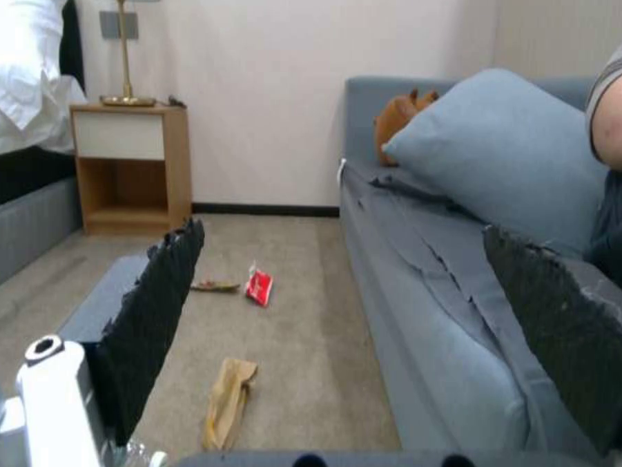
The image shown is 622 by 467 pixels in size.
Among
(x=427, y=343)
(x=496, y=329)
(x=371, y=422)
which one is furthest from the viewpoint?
(x=371, y=422)

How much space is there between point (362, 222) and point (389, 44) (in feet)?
3.355

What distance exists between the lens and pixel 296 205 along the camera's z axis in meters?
1.905

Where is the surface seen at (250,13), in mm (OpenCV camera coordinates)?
(-305, -830, 1688)

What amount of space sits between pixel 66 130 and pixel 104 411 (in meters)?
1.744

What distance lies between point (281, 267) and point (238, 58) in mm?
896

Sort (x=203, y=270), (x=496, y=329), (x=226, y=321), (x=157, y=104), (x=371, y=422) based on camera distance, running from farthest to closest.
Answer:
1. (x=157, y=104)
2. (x=203, y=270)
3. (x=226, y=321)
4. (x=371, y=422)
5. (x=496, y=329)

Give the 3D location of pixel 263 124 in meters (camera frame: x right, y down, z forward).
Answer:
(-0.255, -0.440, 1.803)

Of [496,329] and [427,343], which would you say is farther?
[427,343]

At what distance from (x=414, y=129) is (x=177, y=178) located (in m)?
1.169

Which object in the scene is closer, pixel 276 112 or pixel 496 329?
pixel 496 329

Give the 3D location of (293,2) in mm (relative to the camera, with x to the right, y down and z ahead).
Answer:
(-90, -868, 1679)

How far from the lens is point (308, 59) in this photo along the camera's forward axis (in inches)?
68.46

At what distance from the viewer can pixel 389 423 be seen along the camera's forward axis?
756mm

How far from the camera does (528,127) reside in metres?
0.789

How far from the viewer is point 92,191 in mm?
1565

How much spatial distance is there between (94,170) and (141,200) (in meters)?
0.238

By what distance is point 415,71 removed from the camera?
1761 millimetres

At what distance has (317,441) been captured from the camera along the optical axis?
0.711m

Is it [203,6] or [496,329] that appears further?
[203,6]

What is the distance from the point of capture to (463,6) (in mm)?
1690

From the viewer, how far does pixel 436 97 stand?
4.822 feet

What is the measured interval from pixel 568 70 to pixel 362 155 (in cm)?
85.4
